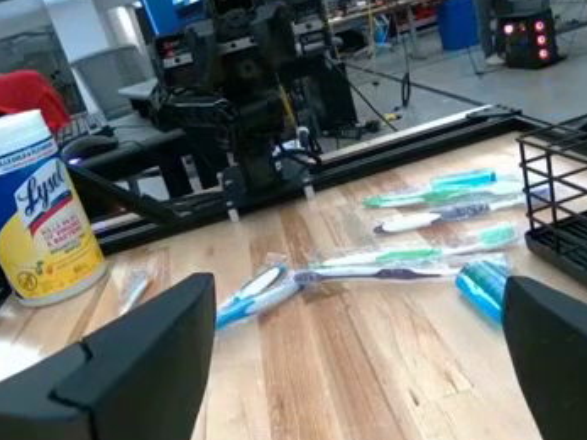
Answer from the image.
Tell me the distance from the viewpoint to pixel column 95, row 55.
Roughly 271.0cm.
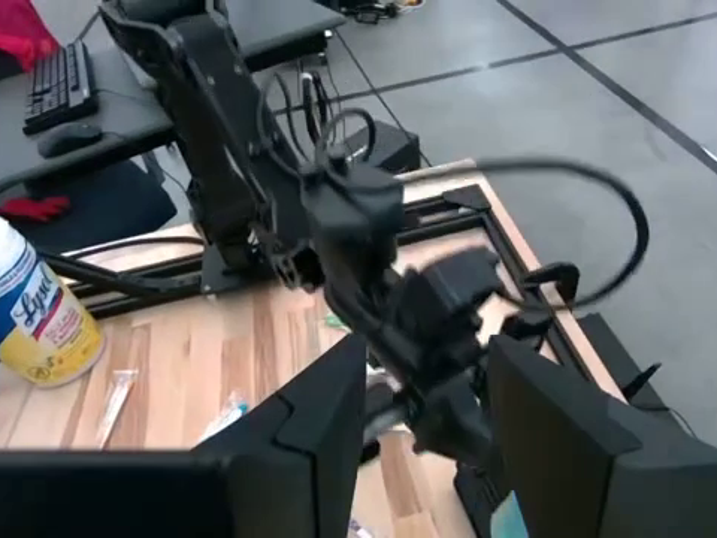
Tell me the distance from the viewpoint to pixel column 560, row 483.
Roughly 6.9cm.
